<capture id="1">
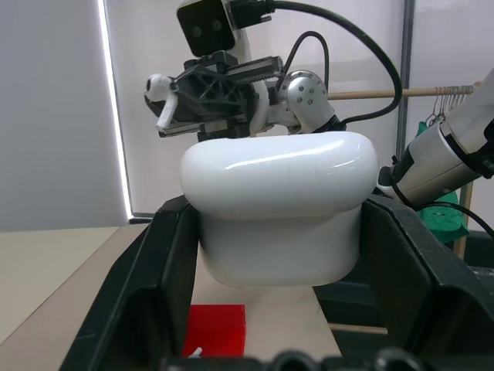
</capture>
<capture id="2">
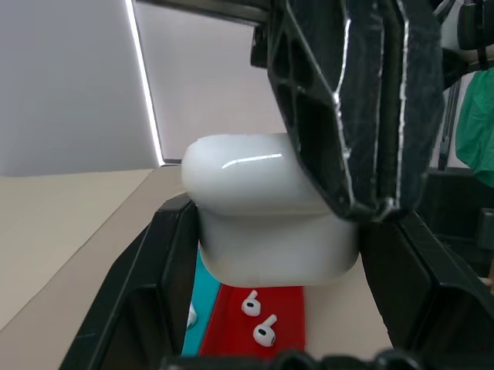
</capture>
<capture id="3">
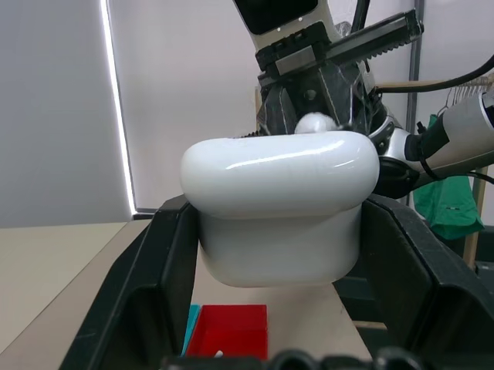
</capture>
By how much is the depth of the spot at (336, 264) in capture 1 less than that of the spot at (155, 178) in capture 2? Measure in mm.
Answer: 576
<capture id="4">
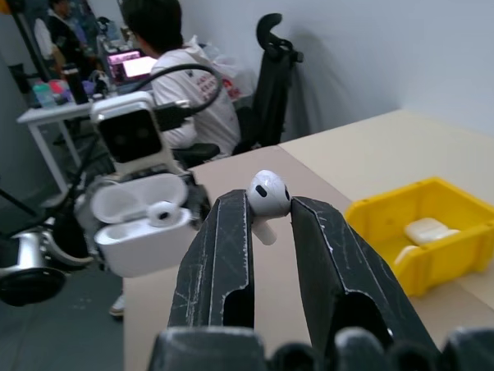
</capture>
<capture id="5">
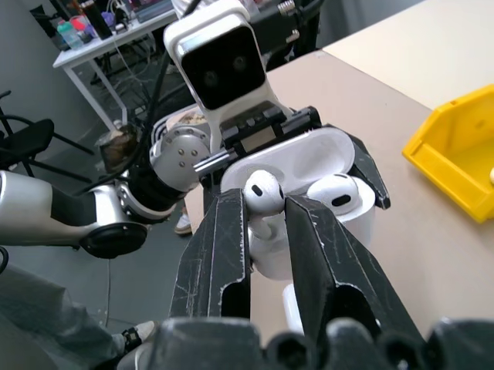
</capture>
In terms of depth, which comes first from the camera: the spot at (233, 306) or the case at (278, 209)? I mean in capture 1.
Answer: case at (278, 209)
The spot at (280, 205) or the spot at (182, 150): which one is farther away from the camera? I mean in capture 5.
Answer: spot at (182, 150)
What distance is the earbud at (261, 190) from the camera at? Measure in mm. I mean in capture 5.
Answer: 102
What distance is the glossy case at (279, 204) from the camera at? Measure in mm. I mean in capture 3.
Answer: 78
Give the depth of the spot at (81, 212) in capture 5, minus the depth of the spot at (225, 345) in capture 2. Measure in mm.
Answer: 56
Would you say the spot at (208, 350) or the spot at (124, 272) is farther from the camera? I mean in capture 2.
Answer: spot at (208, 350)
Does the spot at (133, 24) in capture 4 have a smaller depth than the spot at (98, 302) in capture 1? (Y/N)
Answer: N
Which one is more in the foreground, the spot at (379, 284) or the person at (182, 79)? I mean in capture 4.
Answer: spot at (379, 284)
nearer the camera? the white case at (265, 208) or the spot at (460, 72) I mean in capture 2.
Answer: white case at (265, 208)
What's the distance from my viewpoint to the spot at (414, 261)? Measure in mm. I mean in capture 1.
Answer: 63
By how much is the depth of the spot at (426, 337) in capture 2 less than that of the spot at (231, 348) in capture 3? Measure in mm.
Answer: 240
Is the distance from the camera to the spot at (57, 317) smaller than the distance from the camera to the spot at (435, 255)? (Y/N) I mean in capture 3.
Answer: N
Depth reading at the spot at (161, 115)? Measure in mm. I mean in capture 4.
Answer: 248
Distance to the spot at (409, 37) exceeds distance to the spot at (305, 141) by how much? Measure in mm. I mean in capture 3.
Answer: 51
